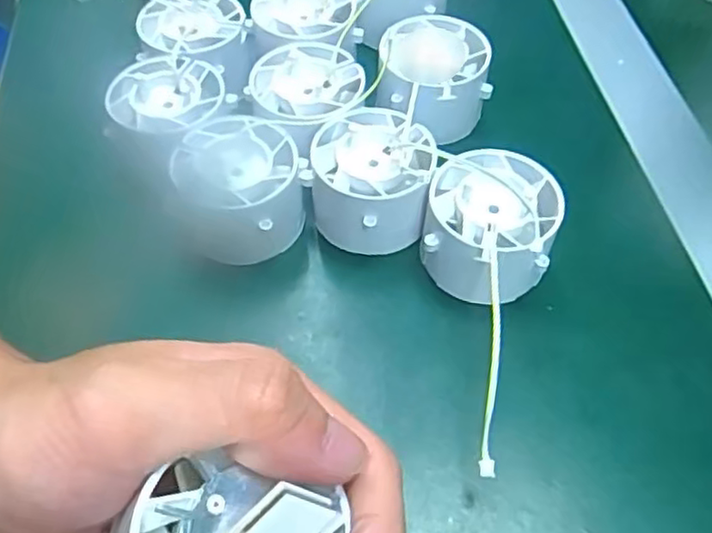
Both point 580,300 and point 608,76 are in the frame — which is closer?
point 580,300

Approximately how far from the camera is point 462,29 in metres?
0.305

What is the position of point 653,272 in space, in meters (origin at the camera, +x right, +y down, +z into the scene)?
(0.120, 0.002, 0.271)

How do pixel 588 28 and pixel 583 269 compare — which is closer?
pixel 583 269

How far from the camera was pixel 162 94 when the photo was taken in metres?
0.287

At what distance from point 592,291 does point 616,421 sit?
5.2cm

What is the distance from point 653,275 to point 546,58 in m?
0.145

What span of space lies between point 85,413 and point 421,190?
0.150m

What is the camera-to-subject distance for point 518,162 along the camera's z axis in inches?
10.24

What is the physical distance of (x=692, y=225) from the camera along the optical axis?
284 millimetres

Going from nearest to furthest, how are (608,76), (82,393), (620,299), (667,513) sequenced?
(82,393)
(667,513)
(620,299)
(608,76)

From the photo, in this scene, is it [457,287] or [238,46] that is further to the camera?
[238,46]

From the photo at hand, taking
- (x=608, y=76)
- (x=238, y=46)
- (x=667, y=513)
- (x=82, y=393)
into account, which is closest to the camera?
(x=82, y=393)

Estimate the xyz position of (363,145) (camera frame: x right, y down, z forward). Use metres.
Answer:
(0.003, -0.048, 0.269)

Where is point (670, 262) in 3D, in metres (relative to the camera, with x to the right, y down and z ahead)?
(0.127, -0.002, 0.272)

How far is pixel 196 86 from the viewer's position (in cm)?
28.9

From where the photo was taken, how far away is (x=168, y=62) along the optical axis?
29.1 cm

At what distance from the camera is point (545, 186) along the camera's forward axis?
0.252 metres

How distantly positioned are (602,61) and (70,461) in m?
0.319

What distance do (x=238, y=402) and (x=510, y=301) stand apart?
0.152m

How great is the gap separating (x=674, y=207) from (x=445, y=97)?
112 mm

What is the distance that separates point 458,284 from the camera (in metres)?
0.258

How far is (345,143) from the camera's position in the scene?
0.269m
